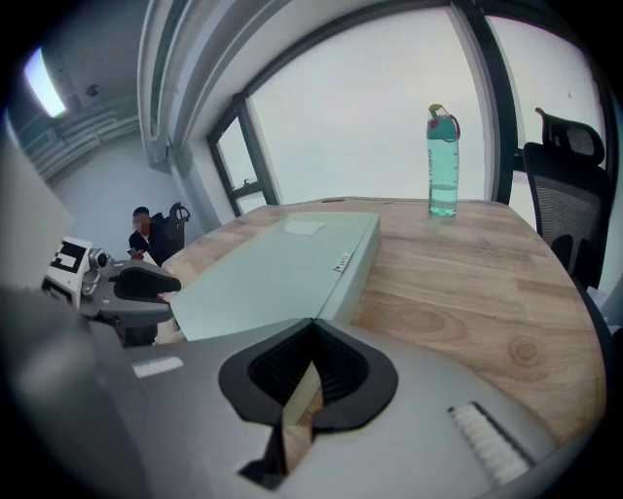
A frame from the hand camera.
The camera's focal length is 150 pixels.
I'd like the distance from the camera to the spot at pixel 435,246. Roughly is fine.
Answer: 22 cm
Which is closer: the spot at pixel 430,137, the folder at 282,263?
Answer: The folder at 282,263
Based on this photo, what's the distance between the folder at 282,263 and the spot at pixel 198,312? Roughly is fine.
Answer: 13 cm
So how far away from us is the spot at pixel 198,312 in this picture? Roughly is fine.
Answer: 15 cm
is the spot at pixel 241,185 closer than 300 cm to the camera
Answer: Yes
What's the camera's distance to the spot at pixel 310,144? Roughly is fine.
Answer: 91 cm
